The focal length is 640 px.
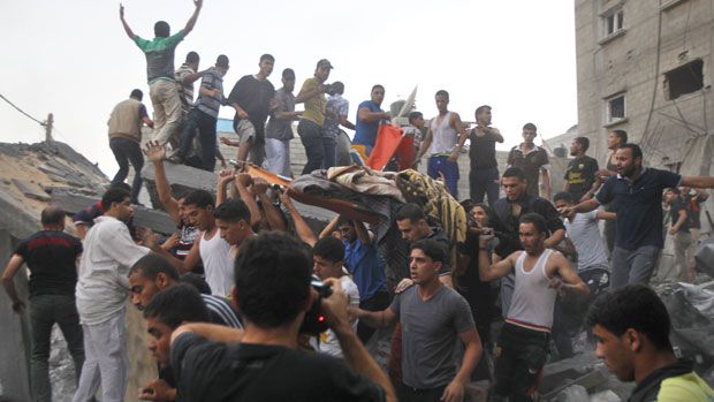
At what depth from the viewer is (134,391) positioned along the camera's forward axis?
5.64 m

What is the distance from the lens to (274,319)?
170cm

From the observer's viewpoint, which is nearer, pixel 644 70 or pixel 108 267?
pixel 108 267

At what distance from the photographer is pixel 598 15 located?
17.6 meters

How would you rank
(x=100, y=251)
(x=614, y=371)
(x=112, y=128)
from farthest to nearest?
(x=112, y=128)
(x=100, y=251)
(x=614, y=371)

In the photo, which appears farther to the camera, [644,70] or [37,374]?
[644,70]

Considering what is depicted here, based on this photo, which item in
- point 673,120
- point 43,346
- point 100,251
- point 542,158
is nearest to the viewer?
point 100,251

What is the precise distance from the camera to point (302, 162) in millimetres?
16562

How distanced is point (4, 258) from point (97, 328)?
127 inches

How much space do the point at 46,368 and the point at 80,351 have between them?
334 mm

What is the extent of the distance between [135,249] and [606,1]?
16.2m

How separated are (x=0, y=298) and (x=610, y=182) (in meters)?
6.63

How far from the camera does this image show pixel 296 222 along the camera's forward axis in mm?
5293

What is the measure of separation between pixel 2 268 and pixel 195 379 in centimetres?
665

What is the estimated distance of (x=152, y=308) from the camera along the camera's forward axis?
8.11ft

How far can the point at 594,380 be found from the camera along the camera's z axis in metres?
5.75

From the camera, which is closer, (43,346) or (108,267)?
(108,267)

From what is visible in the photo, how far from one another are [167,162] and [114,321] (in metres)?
3.04

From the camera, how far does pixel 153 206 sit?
8.32 metres

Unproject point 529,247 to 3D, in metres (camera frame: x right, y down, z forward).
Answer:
(1.30, 0.35, 4.81)

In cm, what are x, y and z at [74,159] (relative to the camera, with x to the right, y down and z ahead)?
(-625, -92, 1409)

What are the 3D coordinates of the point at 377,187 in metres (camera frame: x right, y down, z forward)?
(0.17, -0.11, 5.27)

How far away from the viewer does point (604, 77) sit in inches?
682
